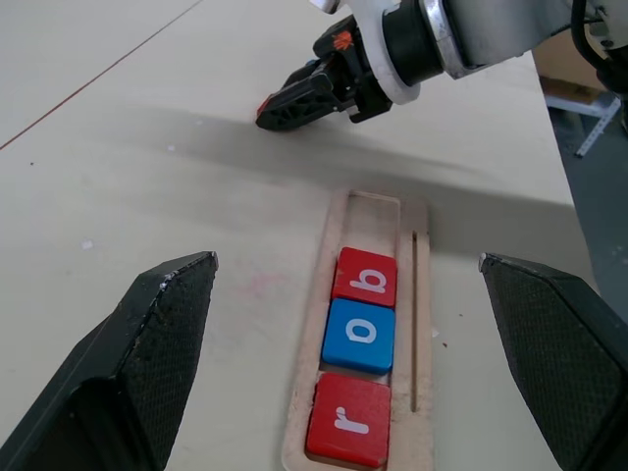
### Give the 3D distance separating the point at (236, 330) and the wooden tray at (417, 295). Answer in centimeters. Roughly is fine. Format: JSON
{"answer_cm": 9}

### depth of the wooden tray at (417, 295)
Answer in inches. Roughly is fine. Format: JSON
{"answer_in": 7}

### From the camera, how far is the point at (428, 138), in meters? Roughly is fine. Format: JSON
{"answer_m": 0.28}

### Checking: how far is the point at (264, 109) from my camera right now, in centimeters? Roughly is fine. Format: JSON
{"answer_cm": 26}

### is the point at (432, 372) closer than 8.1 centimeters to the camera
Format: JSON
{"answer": false}

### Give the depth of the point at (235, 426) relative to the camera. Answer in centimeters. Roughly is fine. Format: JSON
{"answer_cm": 14}

